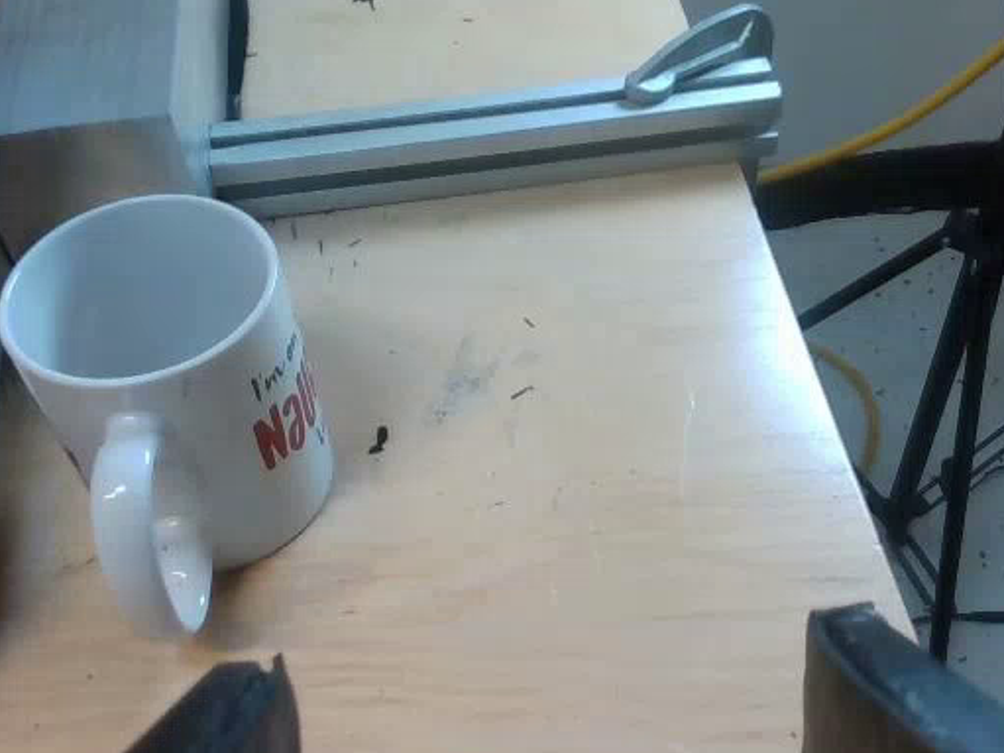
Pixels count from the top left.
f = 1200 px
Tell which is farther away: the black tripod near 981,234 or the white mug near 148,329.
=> the black tripod
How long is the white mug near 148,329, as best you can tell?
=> It's 12.0 centimeters long.
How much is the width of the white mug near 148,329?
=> 7.6 centimeters wide.
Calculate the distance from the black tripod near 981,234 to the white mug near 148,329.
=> Close to 75.8 centimeters.
